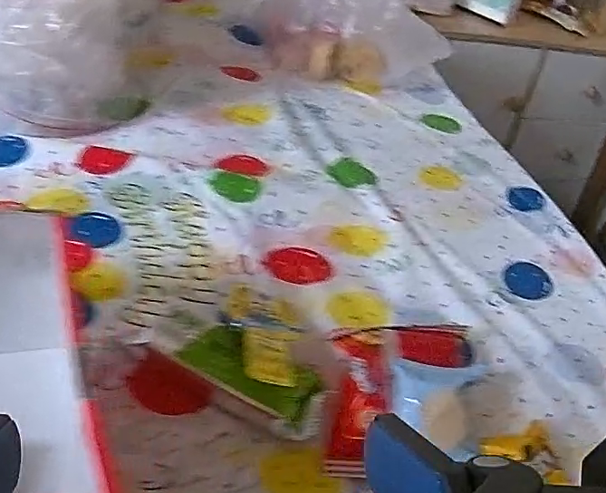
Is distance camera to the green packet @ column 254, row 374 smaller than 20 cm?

No.

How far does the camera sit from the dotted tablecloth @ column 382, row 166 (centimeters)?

The depth is 64 cm.

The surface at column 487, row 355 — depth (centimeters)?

It's about 48 cm away.

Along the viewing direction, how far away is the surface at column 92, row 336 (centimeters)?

The surface at column 92, row 336 sits about 41 cm away.

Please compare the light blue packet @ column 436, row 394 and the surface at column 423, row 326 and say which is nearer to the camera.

Should be the light blue packet @ column 436, row 394.

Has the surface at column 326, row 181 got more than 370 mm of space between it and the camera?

Yes.

